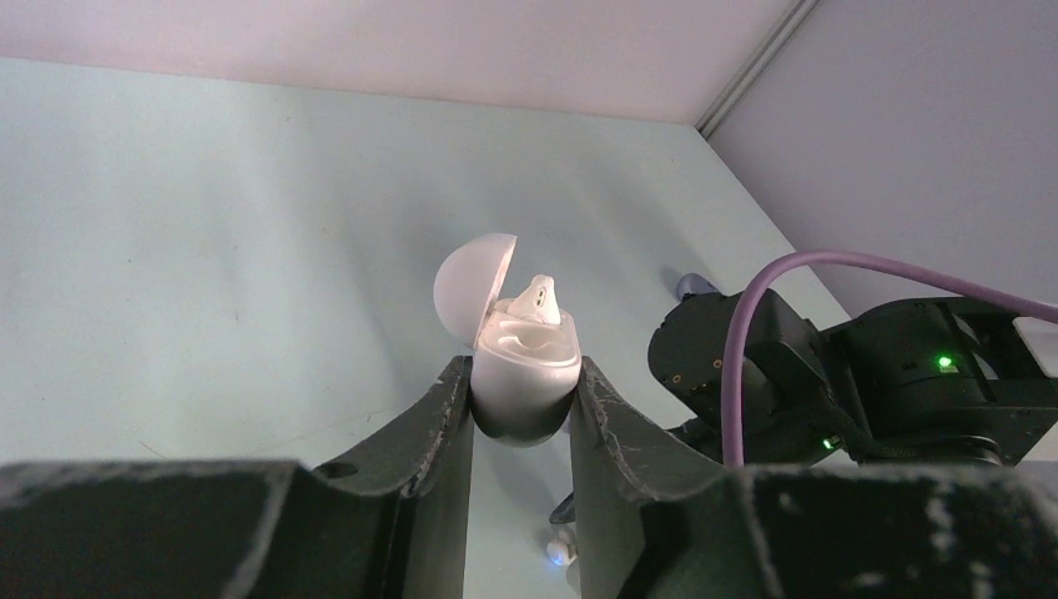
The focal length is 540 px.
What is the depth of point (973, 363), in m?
0.24
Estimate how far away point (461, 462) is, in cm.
10.6
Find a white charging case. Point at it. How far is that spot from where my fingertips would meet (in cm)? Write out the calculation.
Where the fingertips would meet: at (526, 368), depth ~ 14.9 cm
White charging case: at (523, 343), depth ~ 11.8 cm
Forward = object depth - fingertip depth = 11.8 - 14.9 = -3.1 cm
Right of the fingertips ~ 0.0 cm
Down from the fingertips ~ -0.9 cm
Straight-line distance = sqrt(forward**2 + right**2 + down**2) = sqrt((-3.1)**2 + 0.0**2 + (-0.9)**2) = 3.2 cm
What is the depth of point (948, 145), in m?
0.74
